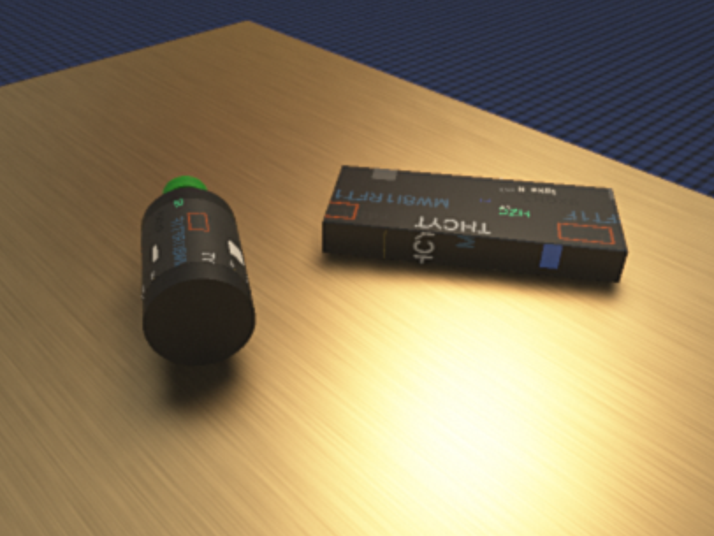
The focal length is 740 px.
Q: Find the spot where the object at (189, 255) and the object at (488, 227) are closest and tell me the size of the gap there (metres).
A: ~0.054 m
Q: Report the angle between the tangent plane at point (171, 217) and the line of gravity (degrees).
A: ~72 deg
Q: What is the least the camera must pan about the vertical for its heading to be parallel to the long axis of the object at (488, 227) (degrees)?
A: ~82 deg
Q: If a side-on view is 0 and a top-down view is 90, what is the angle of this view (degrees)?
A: ~36 deg
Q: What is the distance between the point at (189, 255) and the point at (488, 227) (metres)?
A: ~0.192 m
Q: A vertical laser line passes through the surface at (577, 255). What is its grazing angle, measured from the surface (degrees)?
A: ~2 deg
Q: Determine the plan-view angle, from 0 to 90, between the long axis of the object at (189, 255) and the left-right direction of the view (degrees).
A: ~76 deg
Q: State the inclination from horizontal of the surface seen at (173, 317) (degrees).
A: ~90 deg
